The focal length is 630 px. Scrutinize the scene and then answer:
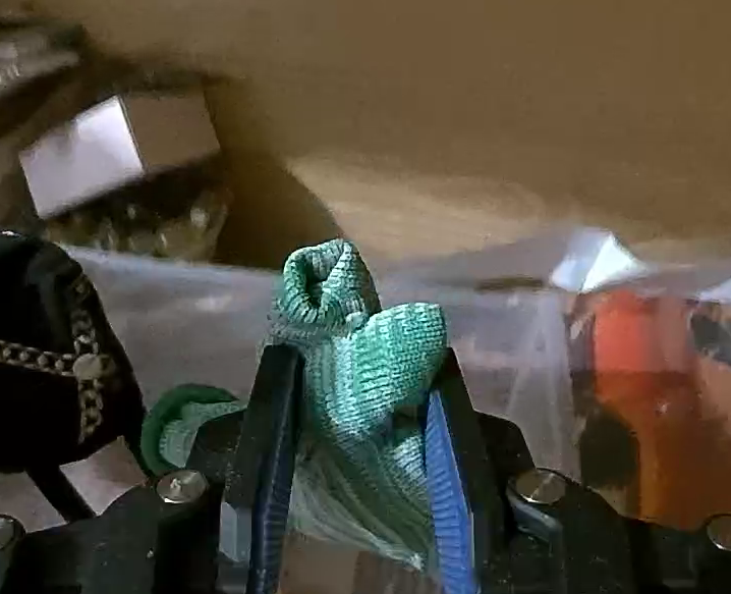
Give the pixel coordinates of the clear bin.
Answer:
(523, 304)

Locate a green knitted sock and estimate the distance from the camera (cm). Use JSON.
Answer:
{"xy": [359, 346], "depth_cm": 11.4}

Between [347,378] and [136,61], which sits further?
[136,61]

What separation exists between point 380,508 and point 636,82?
207mm

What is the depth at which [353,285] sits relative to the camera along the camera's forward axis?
0.127m

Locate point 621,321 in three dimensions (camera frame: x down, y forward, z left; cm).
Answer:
(1.5, 29.9, -12.9)

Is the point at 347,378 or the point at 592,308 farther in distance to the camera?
the point at 592,308

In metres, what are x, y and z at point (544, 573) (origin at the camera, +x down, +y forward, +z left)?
(0.035, 0.071, -0.022)

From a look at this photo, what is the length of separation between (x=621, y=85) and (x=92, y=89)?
23.1 cm

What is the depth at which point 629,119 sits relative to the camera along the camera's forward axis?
247 mm

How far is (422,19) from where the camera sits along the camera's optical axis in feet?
0.807

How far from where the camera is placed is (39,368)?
6.23 inches

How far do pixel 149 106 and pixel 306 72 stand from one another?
0.075 meters

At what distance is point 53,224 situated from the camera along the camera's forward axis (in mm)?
277

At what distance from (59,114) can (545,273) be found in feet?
0.792

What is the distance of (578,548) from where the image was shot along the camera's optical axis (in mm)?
70

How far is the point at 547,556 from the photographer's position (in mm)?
73

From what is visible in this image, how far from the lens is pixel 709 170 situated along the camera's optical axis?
0.816 feet

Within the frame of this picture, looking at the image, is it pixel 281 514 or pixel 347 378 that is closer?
pixel 281 514
